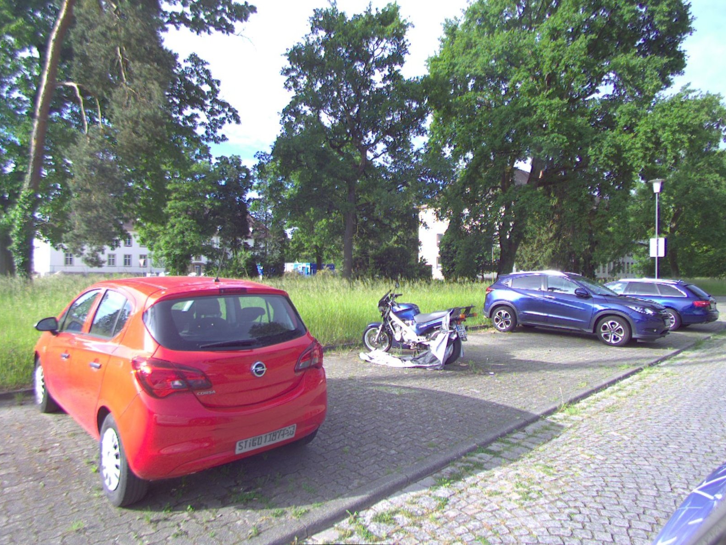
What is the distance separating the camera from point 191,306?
326 centimetres

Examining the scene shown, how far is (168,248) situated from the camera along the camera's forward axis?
156 ft

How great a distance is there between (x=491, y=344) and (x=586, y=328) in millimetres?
2627

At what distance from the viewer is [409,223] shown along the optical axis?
34.3 m

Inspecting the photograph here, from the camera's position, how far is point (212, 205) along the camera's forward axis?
48750 millimetres

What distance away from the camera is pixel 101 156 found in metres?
18.6

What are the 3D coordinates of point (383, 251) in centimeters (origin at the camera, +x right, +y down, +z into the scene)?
(162, -166, 3678)

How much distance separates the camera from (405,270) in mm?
35910

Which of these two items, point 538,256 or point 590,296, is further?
point 538,256

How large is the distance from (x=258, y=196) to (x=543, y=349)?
4540 centimetres

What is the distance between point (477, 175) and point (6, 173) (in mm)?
31352

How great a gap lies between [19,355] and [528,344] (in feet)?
30.0

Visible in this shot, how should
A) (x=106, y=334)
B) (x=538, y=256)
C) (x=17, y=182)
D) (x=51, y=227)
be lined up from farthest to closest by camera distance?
(x=538, y=256), (x=51, y=227), (x=17, y=182), (x=106, y=334)

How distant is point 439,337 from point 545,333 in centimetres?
559

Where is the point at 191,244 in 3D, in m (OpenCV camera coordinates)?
(-17.67, -2.80, 45.63)

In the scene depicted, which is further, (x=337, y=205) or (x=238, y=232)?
(x=238, y=232)

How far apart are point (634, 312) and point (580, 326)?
3.86 ft

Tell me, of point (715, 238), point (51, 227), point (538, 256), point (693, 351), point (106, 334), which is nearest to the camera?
point (106, 334)

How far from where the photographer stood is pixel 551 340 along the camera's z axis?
10488 mm

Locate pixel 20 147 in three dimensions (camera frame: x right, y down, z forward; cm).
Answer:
(-1866, -653, 2376)

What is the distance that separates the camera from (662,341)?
10.7m

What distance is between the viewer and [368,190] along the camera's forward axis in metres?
27.0

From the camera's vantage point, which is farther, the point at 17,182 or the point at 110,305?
the point at 17,182
